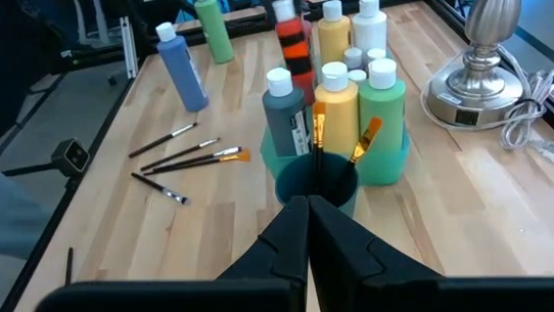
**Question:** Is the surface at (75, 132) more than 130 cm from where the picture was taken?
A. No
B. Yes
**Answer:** B

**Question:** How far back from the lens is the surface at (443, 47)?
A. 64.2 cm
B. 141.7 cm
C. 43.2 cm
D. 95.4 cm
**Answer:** A

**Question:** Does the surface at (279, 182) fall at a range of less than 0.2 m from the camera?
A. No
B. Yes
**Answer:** A

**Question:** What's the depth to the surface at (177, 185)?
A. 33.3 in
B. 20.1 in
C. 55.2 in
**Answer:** B

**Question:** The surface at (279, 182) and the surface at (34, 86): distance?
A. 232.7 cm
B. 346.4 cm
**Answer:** B

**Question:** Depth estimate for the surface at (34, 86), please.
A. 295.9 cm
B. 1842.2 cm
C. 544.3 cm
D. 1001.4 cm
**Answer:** A

